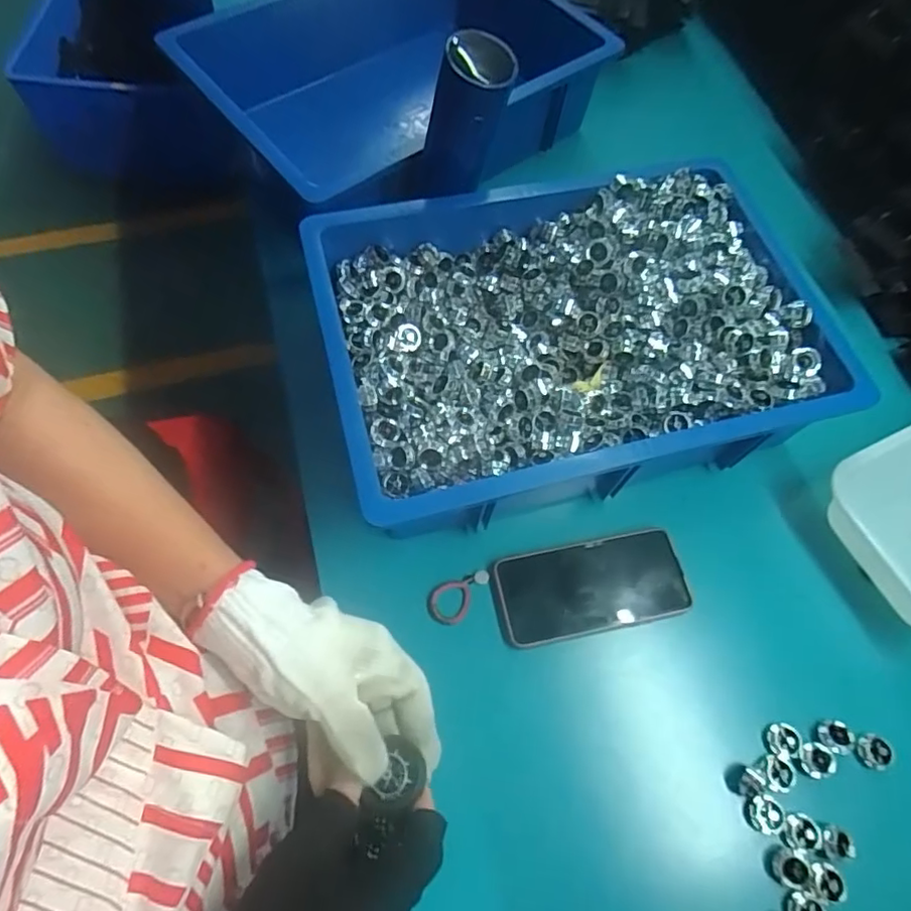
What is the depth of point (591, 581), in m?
0.519
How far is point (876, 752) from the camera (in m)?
0.474
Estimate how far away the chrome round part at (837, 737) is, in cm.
48.0
